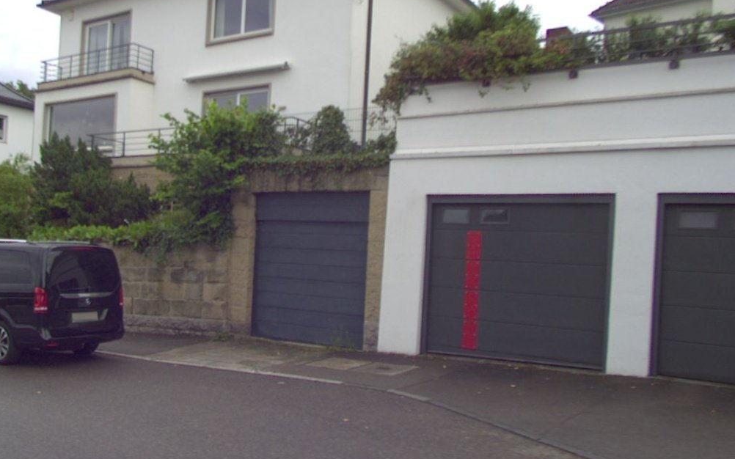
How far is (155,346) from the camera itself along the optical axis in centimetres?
1299

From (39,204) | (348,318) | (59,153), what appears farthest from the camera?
(59,153)

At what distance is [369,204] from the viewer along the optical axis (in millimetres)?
12744

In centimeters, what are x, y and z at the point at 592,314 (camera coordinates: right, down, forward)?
(305, 116, 1090)

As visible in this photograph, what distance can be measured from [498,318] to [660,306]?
2.16m

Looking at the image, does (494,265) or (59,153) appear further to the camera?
(59,153)

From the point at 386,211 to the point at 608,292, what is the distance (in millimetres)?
3530

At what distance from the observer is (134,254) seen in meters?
15.1

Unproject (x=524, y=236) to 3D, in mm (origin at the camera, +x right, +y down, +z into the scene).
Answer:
(2244, 107, 11392)

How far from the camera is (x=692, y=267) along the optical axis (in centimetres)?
1041

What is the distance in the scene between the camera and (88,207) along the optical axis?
1762 cm

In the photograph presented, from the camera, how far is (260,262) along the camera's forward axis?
45.6 ft

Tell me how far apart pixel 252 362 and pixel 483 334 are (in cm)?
356

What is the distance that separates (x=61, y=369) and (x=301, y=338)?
14.7ft

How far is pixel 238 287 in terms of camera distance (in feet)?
45.2

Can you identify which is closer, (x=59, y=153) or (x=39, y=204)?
(x=39, y=204)

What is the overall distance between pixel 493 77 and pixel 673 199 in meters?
3.13

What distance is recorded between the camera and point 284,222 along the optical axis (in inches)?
535

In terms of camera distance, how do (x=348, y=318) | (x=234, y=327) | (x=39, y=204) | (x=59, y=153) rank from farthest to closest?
(x=59, y=153) > (x=39, y=204) > (x=234, y=327) > (x=348, y=318)

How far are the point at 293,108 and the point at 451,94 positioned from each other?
359 inches

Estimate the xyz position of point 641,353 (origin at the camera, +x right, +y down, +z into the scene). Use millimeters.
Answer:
(3523, 1590, 10417)

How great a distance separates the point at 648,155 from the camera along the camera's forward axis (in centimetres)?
1064

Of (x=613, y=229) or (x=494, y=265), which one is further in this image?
(x=494, y=265)
